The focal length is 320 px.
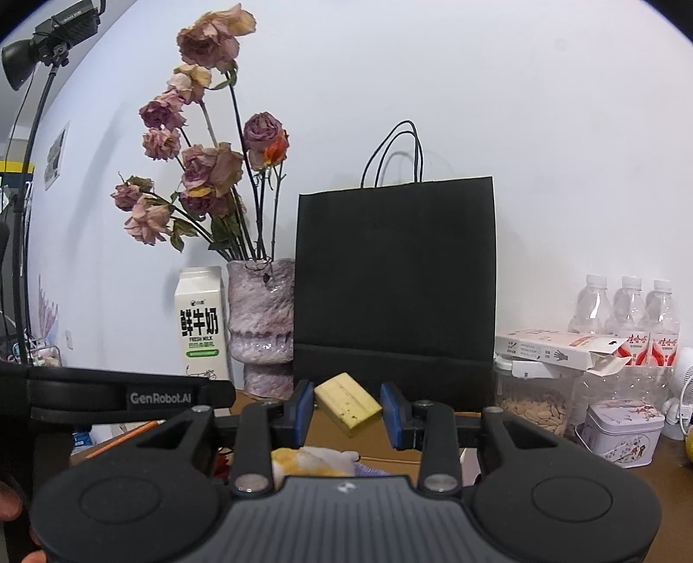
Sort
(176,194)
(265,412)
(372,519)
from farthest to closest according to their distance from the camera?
(176,194), (265,412), (372,519)

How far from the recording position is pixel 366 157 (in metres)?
0.466

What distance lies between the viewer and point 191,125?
0.611m

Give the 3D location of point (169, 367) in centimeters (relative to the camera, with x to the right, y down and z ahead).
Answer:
(-45.7, 14.0, 72.5)

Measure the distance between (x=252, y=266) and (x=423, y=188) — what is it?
243 mm

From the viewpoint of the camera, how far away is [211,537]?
0.039m

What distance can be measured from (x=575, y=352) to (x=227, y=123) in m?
0.728

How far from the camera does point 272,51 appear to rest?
0.505 meters

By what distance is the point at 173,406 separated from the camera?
0.116 meters

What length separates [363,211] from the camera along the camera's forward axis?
1.219ft

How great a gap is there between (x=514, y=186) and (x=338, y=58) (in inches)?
15.38

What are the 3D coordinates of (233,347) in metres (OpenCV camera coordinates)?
(-0.167, 0.050, 0.448)

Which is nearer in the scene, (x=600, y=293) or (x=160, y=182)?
(x=600, y=293)

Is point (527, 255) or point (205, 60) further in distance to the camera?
point (527, 255)

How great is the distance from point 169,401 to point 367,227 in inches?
12.03

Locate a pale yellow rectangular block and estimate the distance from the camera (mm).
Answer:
(348, 404), 140 mm

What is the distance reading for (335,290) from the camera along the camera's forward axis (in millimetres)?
395

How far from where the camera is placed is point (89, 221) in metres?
0.878
